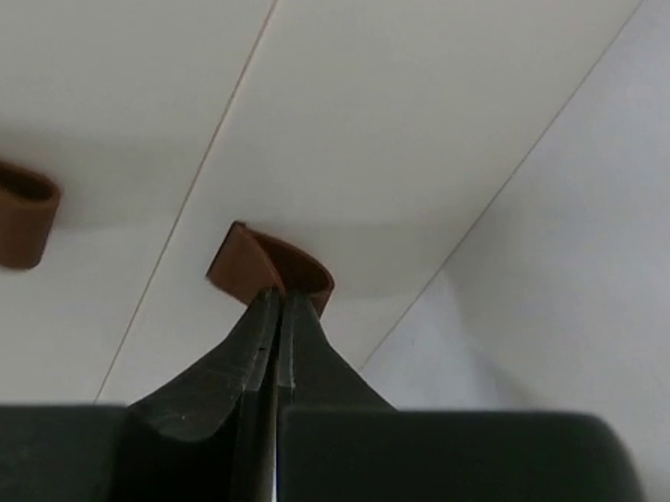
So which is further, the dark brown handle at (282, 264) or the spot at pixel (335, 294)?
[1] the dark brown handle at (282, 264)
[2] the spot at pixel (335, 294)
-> [2] the spot at pixel (335, 294)
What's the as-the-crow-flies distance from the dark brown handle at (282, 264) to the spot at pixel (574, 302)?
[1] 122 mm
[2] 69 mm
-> [2] 69 mm
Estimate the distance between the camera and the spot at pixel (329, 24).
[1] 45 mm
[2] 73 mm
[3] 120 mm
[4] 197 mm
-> [3] 120 mm
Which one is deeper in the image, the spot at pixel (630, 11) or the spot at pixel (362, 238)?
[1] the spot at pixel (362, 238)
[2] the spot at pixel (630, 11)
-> [1] the spot at pixel (362, 238)
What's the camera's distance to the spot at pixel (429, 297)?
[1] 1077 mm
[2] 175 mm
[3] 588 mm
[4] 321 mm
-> [2] 175 mm
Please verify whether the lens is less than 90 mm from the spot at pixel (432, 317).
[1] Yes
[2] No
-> [2] No
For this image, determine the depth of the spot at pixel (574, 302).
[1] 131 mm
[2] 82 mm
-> [1] 131 mm
